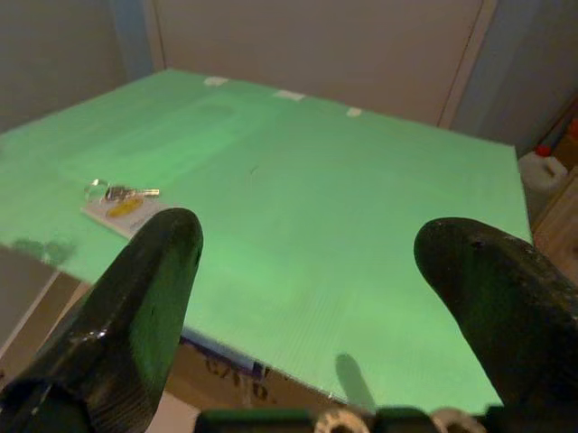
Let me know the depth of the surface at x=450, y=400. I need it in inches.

9.1

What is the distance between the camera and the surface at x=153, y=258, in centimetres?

7.2

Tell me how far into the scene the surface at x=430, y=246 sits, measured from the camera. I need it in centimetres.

9.6

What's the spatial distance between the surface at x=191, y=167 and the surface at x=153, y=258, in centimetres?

36.2

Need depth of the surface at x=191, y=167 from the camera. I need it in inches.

16.5

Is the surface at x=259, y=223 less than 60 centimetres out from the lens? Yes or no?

Yes

